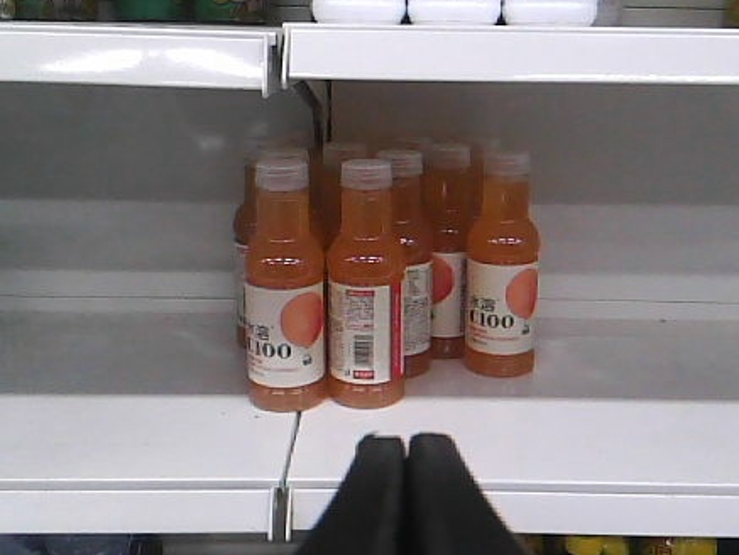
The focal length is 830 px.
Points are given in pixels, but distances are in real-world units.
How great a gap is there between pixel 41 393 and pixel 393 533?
670mm

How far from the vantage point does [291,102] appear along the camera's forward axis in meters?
0.837

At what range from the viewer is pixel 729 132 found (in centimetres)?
82.5

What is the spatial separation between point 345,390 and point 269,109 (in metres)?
0.316

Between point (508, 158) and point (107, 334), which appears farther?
point (107, 334)

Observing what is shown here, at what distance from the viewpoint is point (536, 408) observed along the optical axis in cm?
67.5

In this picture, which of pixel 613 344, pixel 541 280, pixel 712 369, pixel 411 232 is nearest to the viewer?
pixel 411 232

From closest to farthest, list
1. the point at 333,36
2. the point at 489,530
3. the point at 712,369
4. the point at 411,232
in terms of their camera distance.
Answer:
the point at 489,530, the point at 333,36, the point at 411,232, the point at 712,369

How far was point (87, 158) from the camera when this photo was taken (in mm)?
851

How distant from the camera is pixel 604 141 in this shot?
833 mm

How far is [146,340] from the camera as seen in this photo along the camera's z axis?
0.808 metres

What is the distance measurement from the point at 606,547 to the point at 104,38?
532mm

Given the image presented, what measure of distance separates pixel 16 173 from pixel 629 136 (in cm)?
61.2

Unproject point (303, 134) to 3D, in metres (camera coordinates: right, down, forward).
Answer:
(-0.066, -0.143, 0.847)

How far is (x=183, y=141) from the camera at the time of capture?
2.775 feet

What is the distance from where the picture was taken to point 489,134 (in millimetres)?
839

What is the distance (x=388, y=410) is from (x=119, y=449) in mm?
204

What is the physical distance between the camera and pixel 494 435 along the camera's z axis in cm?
63.2

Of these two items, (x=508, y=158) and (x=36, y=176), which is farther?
(x=36, y=176)

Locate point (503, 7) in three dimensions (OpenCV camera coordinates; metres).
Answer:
(0.089, -0.180, 0.561)

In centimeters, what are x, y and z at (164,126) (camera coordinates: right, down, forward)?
(-20.2, -14.9, 84.2)

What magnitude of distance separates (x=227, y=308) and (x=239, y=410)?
22.9cm
